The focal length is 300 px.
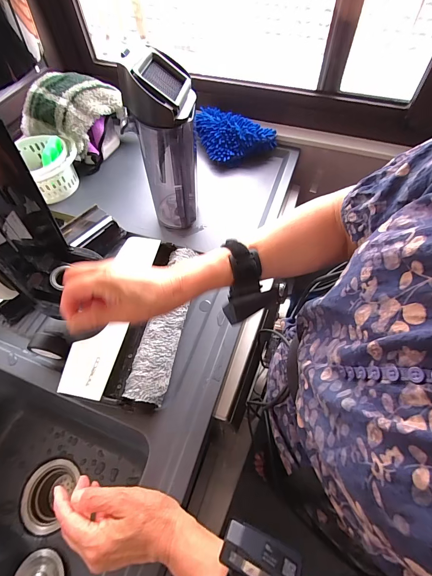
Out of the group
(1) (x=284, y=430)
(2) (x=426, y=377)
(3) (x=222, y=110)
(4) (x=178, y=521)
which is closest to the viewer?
(2) (x=426, y=377)

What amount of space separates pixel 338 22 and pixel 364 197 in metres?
0.488

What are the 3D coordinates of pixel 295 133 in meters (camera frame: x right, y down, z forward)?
(0.199, -0.389, 0.703)

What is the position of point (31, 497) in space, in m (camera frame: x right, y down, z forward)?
(-0.339, 0.376, 0.607)

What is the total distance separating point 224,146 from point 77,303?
53.4cm

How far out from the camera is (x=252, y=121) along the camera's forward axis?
683mm

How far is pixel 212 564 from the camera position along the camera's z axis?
31.6cm

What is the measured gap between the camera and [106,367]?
1.392 feet

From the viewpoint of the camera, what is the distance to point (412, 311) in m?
0.215

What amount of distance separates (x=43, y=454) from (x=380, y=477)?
0.645 meters

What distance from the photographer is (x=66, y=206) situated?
2.193 ft

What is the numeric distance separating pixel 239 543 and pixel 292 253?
0.935 ft

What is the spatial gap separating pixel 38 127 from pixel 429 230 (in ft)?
2.460

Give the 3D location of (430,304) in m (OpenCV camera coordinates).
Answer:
(0.146, 0.009, 0.205)

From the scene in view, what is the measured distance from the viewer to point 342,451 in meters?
0.244

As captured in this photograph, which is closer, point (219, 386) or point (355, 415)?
point (355, 415)

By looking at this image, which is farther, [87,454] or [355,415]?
[87,454]

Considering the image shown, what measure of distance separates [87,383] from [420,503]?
14.44 inches

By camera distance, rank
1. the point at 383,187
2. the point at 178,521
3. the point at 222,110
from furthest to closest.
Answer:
the point at 222,110
the point at 178,521
the point at 383,187

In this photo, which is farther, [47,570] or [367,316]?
[47,570]

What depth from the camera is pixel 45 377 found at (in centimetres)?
48.7

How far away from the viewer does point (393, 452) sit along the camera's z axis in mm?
204

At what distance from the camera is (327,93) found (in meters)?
0.640
